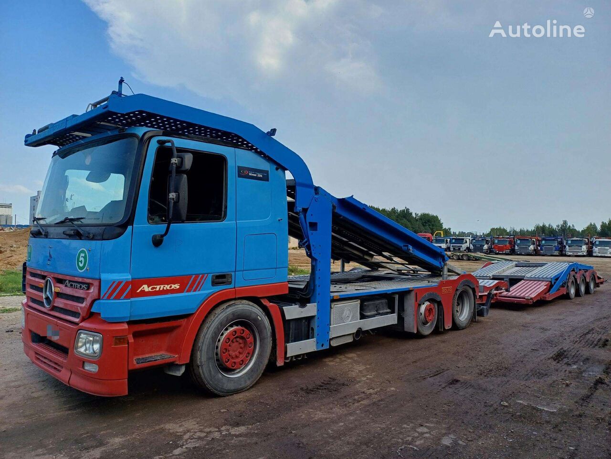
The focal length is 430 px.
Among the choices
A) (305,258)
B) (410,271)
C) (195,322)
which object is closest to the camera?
(195,322)

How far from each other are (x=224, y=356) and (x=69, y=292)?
1645 mm

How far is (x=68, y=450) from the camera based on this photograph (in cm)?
343

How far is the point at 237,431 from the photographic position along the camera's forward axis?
12.4ft

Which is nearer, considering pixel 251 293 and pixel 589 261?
pixel 251 293

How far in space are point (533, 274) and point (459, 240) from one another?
125 ft

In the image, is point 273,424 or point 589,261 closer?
point 273,424

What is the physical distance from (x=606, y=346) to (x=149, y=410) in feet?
23.4

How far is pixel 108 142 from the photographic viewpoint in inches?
171

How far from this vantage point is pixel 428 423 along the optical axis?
4.02 metres

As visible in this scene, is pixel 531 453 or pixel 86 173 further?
pixel 86 173

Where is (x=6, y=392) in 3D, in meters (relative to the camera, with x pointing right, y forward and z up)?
(-3.30, 4.73, -1.80)

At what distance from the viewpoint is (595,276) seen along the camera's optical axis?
1473 cm

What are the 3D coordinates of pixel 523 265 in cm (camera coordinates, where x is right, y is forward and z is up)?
(689, 1351, -114)

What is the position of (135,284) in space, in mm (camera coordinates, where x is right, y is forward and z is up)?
(-1556, 3908, -504)

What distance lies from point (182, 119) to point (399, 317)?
4.95m

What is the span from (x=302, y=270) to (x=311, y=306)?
560 inches

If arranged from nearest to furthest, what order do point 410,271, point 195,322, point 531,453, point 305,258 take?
1. point 531,453
2. point 195,322
3. point 410,271
4. point 305,258

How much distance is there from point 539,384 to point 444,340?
2.46m

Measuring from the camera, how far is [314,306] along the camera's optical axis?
5520 mm

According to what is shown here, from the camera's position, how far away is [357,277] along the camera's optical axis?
29.8 ft

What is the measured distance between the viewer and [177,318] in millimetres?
4293

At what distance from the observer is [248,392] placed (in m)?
4.76
